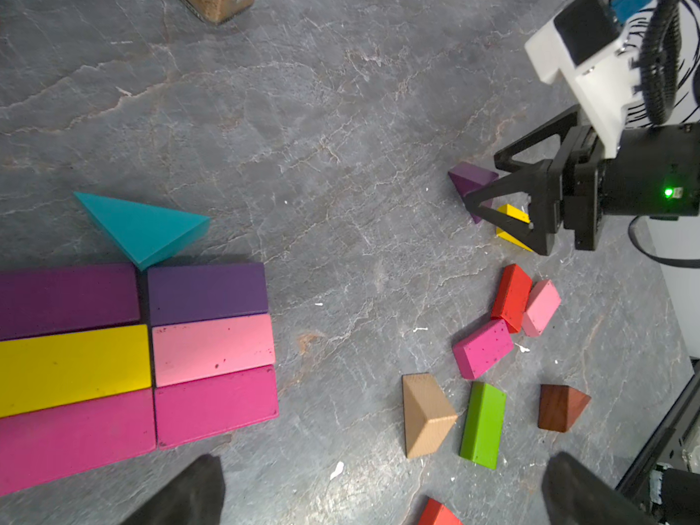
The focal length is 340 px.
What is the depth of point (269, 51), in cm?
25.5
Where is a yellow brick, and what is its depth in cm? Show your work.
Pixel: (40, 372)
Edges: (56, 335), (65, 404)
Span in the image = √((65 − 56)² + (404 − 335)²) = 70 px
Real span ≈ 3.0 cm
Distance from the camera = focal length × real span / span in the image = 340 × 3.0 / 70 = 14.6 cm
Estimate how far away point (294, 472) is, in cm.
21.2
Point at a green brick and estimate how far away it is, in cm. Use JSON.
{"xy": [487, 402], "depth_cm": 28.8}
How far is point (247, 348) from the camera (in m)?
0.196
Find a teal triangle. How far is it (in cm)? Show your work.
Pixel: (151, 232)
Edges: (131, 260), (142, 204)
Span in the image = √((142 − 131)² + (260 − 204)²) = 57 px
Real span ≈ 2.7 cm
Distance from the camera = focal length × real span / span in the image = 340 × 2.7 / 57 = 16.1 cm
